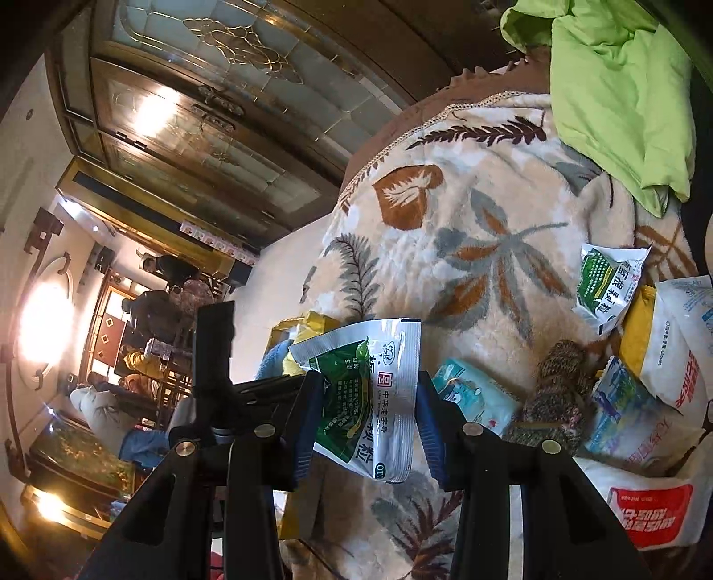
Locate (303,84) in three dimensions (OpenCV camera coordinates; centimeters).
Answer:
(-22.8, -84.2, 77.5)

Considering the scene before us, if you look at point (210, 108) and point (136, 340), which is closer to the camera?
point (210, 108)

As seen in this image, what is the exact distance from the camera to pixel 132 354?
2.59 metres

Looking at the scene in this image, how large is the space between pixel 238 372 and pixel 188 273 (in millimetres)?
1724

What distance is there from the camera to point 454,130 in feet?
1.04

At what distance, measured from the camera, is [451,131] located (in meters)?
0.32

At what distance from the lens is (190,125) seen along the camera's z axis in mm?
1004

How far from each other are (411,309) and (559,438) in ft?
0.60

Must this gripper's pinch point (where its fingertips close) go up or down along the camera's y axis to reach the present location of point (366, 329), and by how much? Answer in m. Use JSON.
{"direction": "up", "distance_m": 0.027}

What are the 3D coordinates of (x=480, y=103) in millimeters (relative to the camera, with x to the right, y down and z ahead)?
(166, -287, 284)

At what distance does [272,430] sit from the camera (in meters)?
0.07

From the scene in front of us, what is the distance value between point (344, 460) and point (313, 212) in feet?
5.67

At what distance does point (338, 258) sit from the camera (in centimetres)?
42.1

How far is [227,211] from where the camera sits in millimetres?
1973

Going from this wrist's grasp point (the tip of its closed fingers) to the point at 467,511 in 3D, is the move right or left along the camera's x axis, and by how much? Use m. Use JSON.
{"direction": "right", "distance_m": 0.023}

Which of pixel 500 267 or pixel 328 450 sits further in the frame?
pixel 500 267

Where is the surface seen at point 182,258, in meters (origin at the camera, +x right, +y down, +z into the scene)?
(-1.834, -0.480, 2.334)

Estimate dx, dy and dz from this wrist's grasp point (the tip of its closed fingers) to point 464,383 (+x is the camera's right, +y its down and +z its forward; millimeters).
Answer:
(74, 21, 60)

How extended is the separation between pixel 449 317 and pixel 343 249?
0.763 ft

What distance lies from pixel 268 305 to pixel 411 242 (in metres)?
1.70

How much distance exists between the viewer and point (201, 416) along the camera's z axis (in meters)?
0.14

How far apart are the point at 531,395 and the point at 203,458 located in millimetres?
165

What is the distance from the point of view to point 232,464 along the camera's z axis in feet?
0.19

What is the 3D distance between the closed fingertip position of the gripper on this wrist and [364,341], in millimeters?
25

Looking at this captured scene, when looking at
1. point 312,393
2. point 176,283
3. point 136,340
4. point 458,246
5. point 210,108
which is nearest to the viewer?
point 312,393

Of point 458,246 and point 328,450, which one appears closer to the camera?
point 328,450

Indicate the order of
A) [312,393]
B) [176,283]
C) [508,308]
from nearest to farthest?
[312,393] → [508,308] → [176,283]
